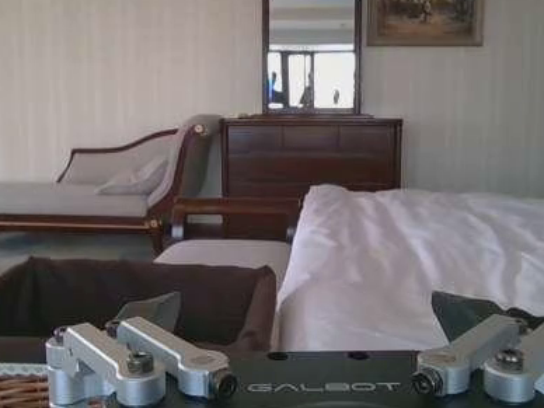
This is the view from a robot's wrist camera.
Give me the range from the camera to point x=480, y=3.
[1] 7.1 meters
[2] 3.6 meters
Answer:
[2]
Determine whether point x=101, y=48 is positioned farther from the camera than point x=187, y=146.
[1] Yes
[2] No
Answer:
[1]
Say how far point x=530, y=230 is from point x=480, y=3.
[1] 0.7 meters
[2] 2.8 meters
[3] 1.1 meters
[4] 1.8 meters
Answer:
[2]
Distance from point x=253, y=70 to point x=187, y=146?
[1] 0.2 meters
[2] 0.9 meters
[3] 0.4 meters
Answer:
[2]
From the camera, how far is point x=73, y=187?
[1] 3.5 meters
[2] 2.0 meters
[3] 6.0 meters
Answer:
[1]
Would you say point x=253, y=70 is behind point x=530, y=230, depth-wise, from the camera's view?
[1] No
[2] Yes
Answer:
[2]
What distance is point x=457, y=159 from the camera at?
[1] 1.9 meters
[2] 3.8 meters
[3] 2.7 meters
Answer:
[2]
